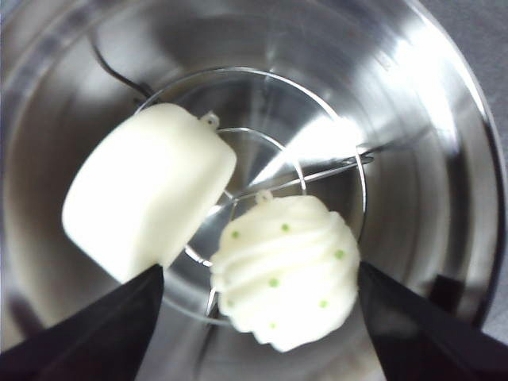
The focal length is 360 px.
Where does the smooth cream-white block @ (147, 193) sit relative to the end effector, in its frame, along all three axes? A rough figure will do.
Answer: Left 37 millimetres, up 30 millimetres and forward 2 millimetres.
